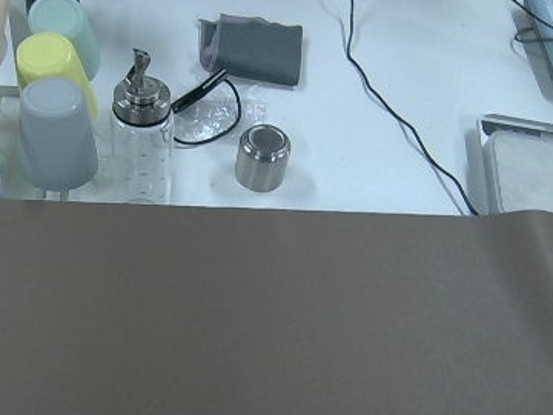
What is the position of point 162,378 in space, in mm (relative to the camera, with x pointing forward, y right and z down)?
(519, -85, 127)

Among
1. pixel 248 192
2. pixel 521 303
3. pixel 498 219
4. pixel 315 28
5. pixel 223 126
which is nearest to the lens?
pixel 521 303

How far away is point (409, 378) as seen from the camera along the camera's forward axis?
0.557 m

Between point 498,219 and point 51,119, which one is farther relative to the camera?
point 498,219

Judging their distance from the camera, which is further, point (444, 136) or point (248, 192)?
point (444, 136)

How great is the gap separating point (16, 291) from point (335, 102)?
51.8 cm

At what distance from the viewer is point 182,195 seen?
0.783 m

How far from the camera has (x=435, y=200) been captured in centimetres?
84.7

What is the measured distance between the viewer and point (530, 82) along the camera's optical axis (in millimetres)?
1024

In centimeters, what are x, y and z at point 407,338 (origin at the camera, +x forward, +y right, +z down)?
(58.1, 10.5, 10.6)

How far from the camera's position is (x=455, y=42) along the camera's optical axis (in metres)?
1.061

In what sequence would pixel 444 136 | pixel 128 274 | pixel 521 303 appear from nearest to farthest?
pixel 128 274
pixel 521 303
pixel 444 136

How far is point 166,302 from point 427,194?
0.397 metres

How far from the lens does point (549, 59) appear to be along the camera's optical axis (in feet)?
3.385

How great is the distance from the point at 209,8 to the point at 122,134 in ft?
1.455

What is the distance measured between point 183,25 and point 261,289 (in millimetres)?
522

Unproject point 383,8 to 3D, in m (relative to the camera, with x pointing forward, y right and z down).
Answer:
(1.090, 0.152, -0.286)

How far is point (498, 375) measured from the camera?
572 mm

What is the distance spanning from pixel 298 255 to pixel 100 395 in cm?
21.0

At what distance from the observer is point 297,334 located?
1.857ft

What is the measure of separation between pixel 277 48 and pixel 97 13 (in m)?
0.252

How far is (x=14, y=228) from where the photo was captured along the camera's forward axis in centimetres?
58.5

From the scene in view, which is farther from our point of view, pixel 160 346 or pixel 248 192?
pixel 248 192
